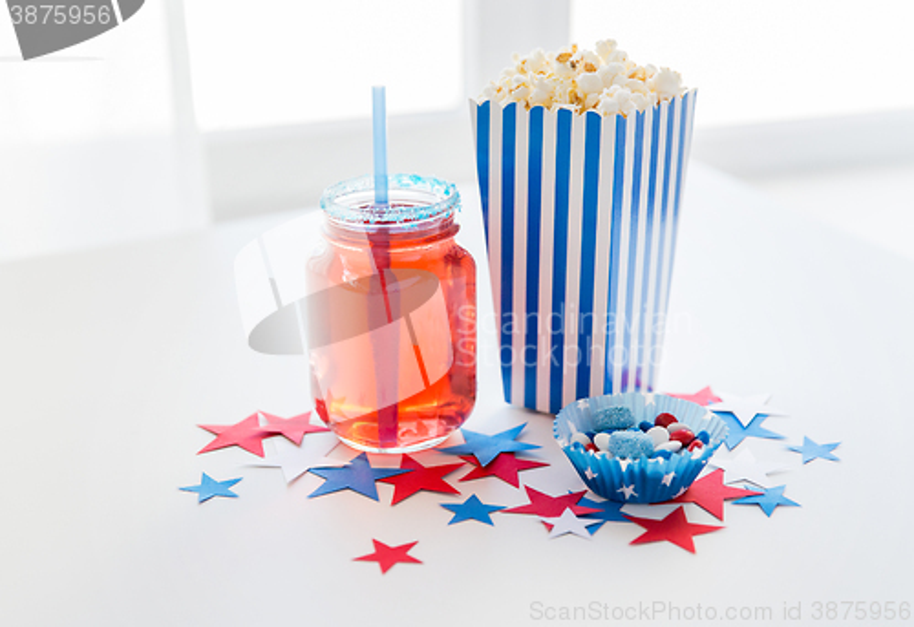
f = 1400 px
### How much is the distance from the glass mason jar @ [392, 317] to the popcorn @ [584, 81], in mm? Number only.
163

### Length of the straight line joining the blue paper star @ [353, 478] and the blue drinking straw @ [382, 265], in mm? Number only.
113

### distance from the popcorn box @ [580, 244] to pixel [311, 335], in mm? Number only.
154

